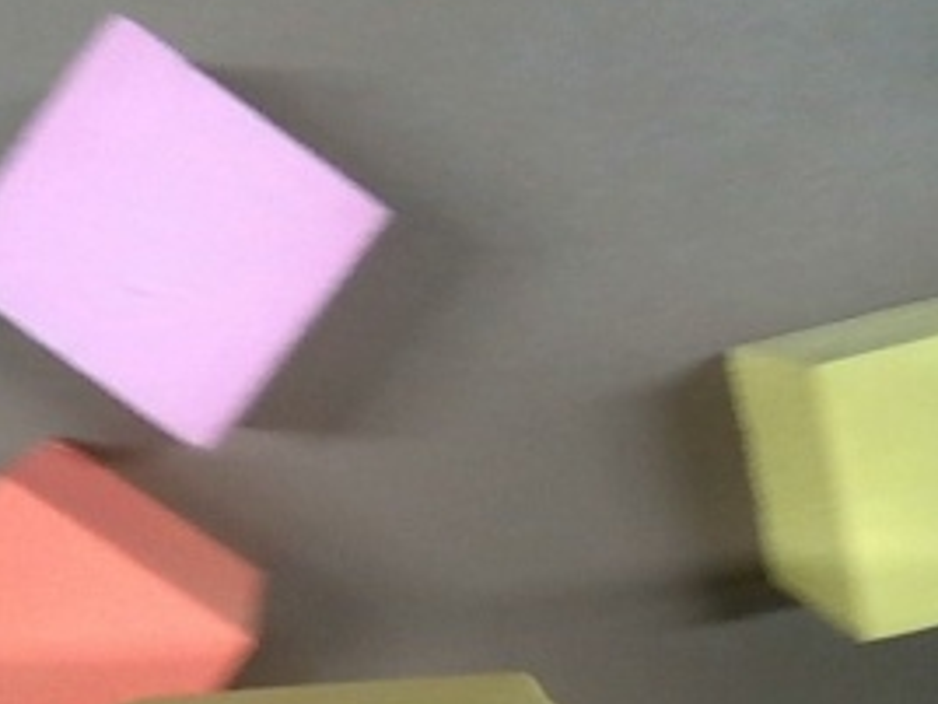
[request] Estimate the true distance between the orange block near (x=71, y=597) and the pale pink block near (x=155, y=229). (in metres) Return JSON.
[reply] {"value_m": 0.074}
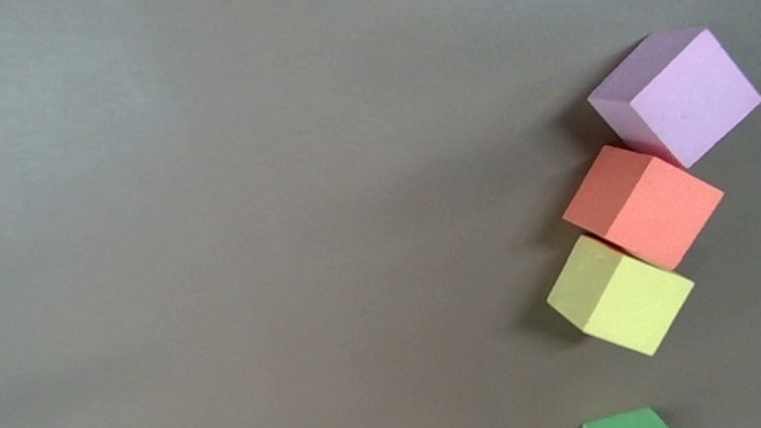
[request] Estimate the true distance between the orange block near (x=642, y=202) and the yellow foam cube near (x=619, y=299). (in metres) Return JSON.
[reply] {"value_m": 0.068}
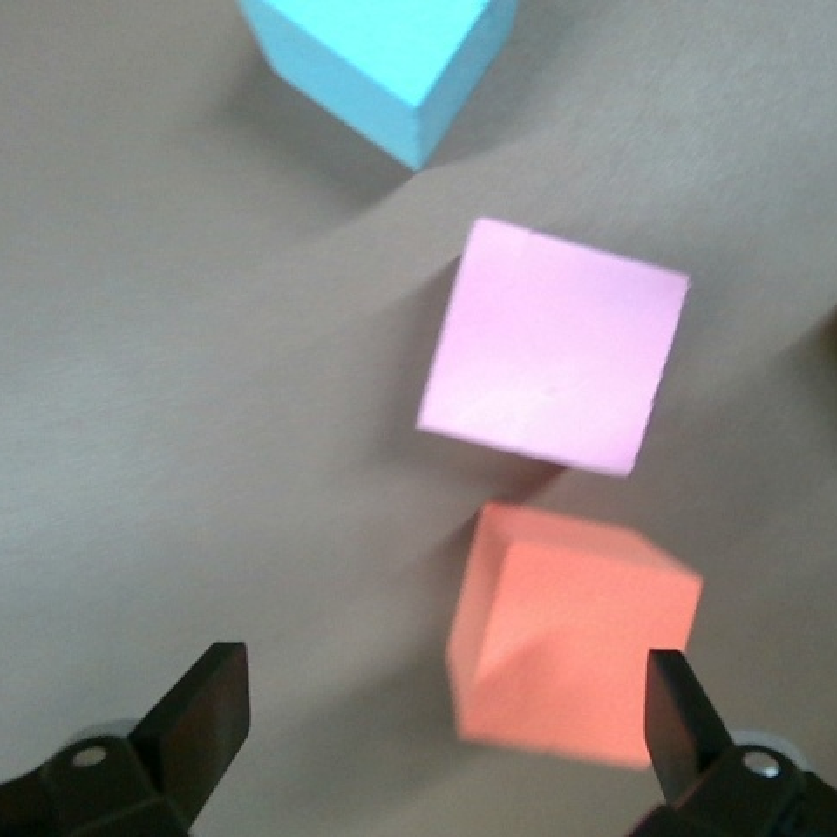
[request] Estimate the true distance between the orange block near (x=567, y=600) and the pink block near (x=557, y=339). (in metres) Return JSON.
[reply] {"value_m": 0.075}
